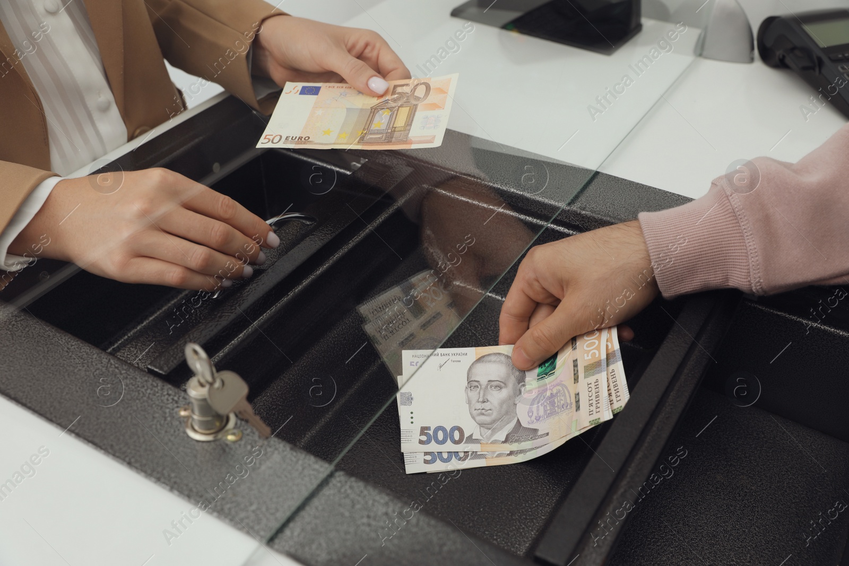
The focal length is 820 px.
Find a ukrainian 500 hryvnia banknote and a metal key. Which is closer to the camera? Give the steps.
Ukrainian 500 hryvnia banknote: pixel (504, 402), depth ≈ 54.8 cm
Metal key: pixel (235, 400), depth ≈ 43.0 cm
Comparison: 43.0 < 54.8
Closer to the camera: metal key
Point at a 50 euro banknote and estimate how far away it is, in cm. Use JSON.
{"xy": [362, 116], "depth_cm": 65.5}
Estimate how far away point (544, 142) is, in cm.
65.0
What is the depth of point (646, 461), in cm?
44.3
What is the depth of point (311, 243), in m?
0.537
